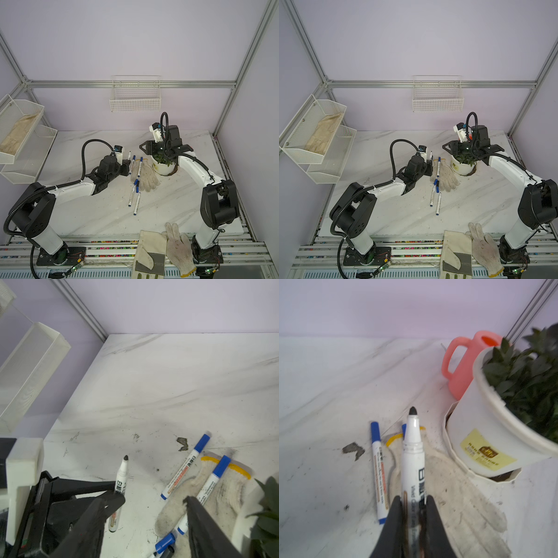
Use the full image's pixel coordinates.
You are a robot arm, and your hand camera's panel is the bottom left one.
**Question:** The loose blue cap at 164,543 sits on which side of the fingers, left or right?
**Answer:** right

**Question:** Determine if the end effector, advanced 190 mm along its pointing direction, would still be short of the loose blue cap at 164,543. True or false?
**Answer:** false

